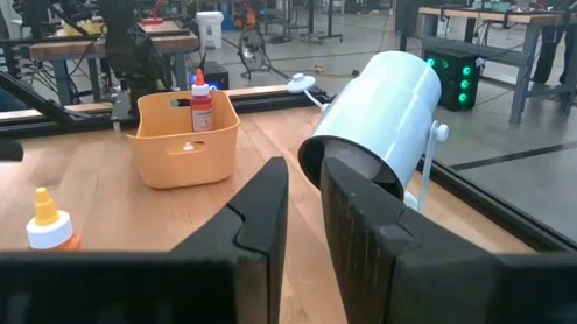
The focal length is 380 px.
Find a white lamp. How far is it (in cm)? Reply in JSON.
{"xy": [378, 128], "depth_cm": 34.1}
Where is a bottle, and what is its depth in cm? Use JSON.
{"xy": [51, 234], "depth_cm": 25.3}
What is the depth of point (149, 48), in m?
0.68
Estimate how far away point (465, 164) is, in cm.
215.3
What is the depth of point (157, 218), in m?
0.42
